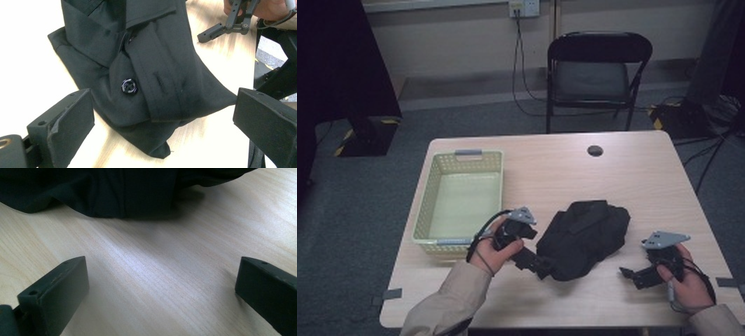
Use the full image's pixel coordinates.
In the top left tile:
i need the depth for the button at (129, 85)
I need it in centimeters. 10.1 centimeters
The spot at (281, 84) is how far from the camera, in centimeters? 37.2 centimeters
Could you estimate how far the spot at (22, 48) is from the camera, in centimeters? 17.4 centimeters
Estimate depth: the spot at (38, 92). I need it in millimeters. 157 millimeters
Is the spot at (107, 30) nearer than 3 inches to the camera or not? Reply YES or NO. NO
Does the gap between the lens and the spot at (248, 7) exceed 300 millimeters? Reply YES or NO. NO
